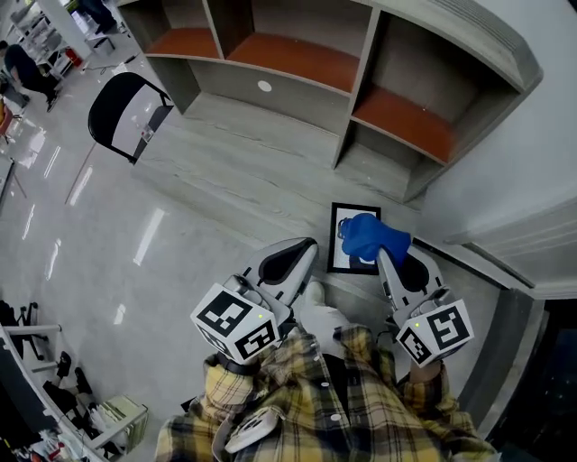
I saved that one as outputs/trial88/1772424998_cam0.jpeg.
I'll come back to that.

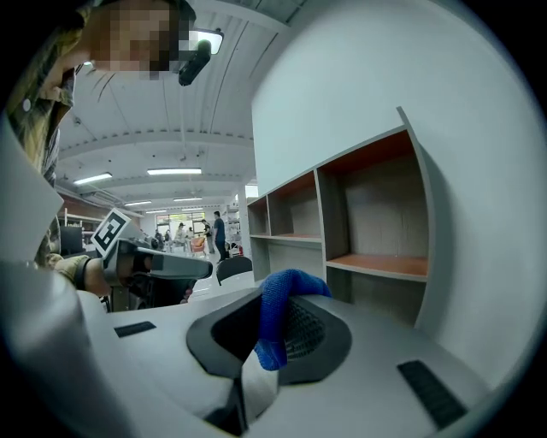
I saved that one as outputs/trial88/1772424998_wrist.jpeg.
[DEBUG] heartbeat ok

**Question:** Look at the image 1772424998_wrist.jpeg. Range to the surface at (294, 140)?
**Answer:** The camera is 62.7 cm from the surface at (294, 140).

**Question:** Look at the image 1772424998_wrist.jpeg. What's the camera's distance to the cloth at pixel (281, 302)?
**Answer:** About 8.6 cm.

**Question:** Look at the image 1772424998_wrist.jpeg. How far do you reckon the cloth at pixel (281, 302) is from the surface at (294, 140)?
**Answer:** Looks like 73.3 cm.

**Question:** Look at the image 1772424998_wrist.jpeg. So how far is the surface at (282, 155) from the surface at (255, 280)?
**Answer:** Straight line: 86.6 cm.

